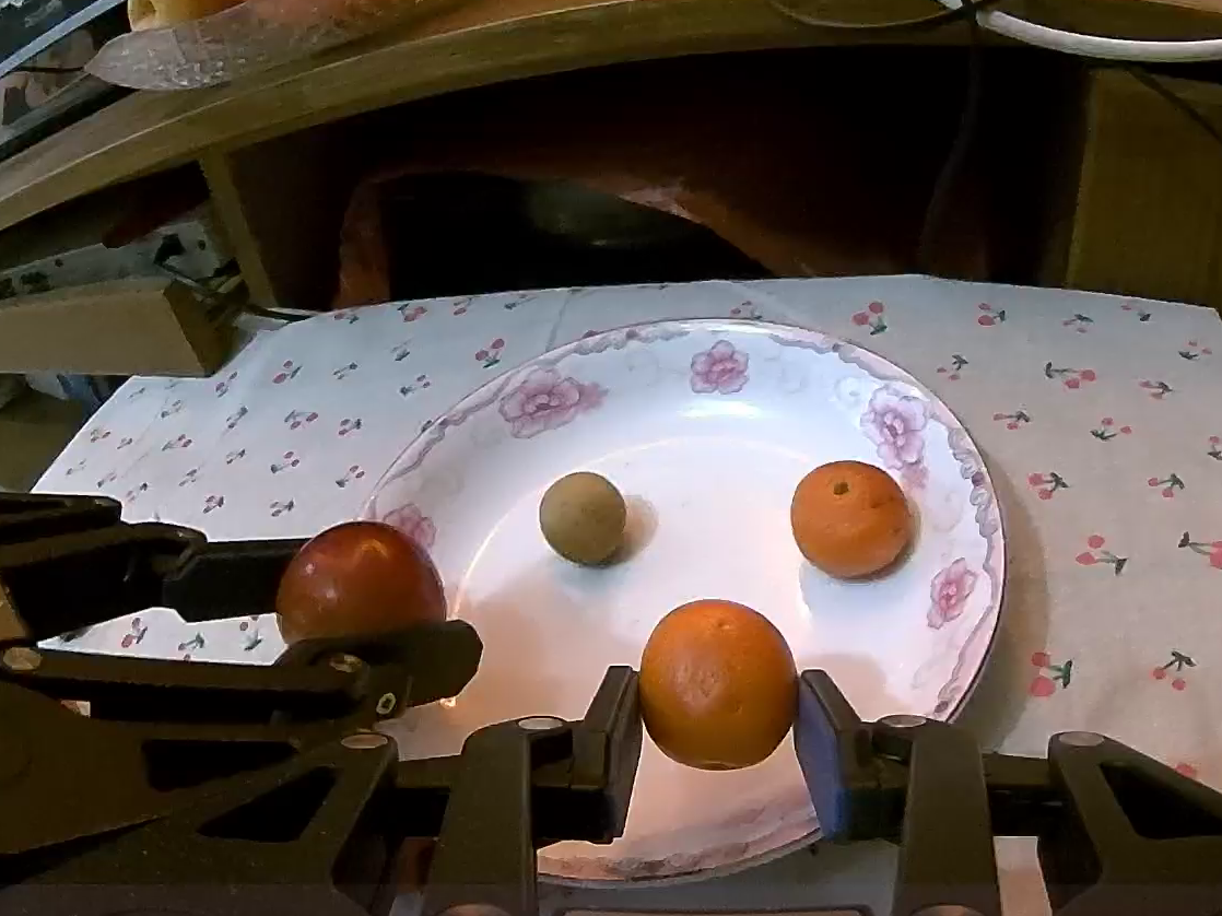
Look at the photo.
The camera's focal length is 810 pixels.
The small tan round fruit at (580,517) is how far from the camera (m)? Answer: 0.227 metres
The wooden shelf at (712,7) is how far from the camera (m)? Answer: 0.248 metres
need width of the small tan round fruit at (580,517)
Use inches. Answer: 1.0 inches
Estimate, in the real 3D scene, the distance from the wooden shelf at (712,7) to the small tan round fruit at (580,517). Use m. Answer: 0.181 metres
